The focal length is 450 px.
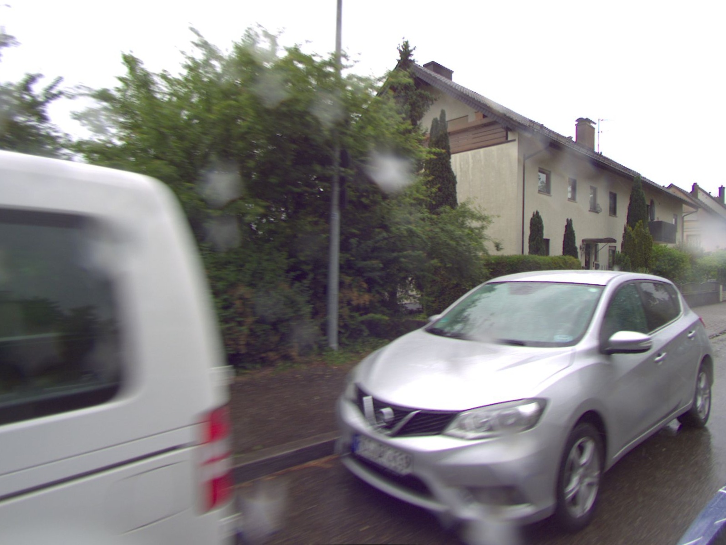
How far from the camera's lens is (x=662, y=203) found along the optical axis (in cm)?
3065

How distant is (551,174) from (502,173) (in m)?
3.14

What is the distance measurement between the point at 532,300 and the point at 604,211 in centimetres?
2193

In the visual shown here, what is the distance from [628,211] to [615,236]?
17.0 ft

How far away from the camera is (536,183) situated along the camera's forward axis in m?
18.3

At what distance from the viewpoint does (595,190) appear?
2305cm

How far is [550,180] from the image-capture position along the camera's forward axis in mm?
19398

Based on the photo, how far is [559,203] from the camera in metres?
19.8

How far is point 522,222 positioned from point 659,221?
1621 cm

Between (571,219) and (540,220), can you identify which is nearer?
(540,220)

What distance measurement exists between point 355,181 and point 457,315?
163 inches

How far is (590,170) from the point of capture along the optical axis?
2206 cm

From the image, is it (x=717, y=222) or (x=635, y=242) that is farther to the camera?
(x=717, y=222)

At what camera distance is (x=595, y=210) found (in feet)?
74.0

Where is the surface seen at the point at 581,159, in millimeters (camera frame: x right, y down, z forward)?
(10446, -5209, 21272)

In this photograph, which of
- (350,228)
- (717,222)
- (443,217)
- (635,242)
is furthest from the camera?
(717,222)

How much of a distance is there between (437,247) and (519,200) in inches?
389

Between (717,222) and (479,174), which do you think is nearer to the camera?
(479,174)

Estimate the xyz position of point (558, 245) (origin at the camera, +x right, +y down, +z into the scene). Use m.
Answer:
(8.69, -1.16, 19.83)

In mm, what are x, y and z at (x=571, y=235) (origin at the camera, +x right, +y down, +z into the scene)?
(8631, -1457, 18490)

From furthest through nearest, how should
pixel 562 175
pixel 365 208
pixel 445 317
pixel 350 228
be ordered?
pixel 562 175, pixel 365 208, pixel 350 228, pixel 445 317

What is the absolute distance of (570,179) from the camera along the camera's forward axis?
20.5 meters

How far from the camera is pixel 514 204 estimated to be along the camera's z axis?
57.0ft
